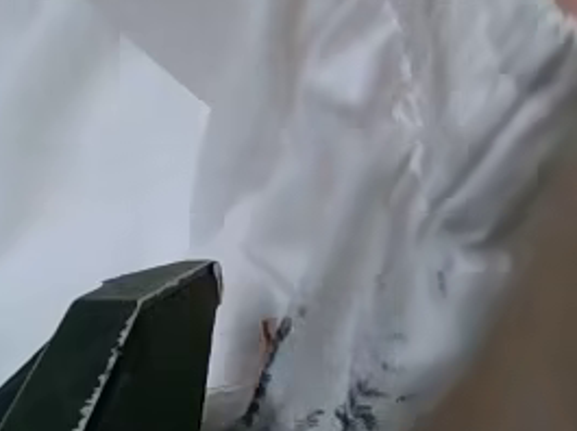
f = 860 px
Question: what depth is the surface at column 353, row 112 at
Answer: Maybe 3.2 in.

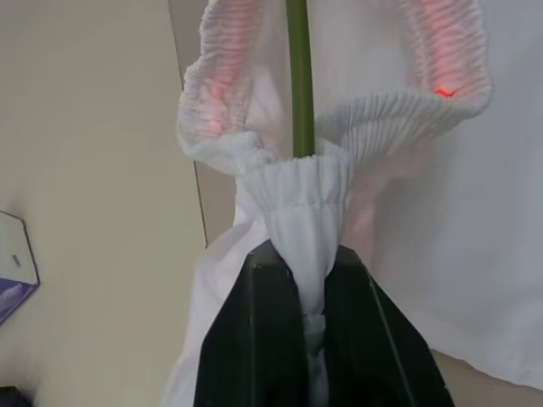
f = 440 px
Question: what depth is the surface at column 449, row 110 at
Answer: Maybe 4.1 in.

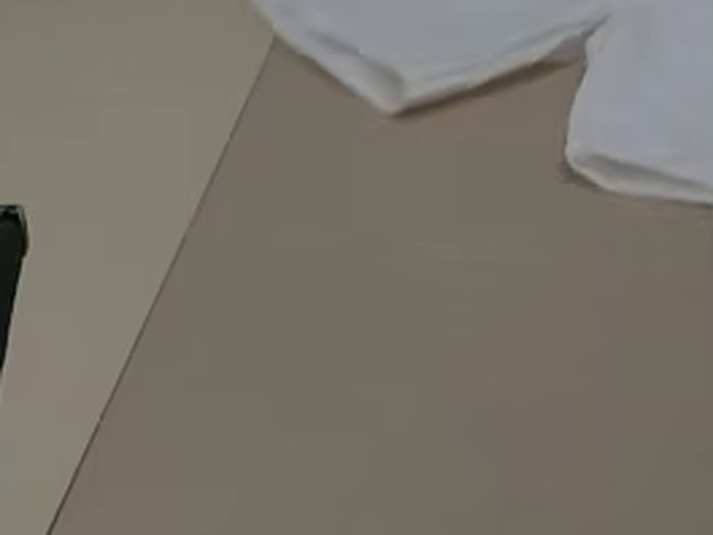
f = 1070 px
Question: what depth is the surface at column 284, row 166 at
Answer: Maybe 18.0 in.

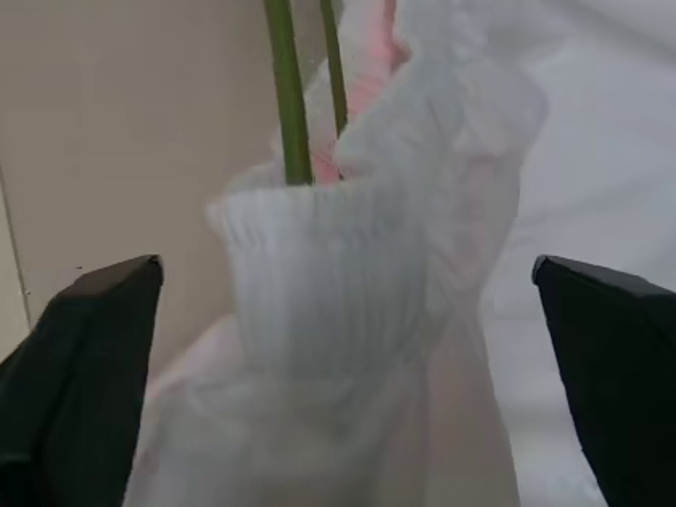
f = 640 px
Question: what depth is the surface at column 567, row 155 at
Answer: Maybe 9.0 in.

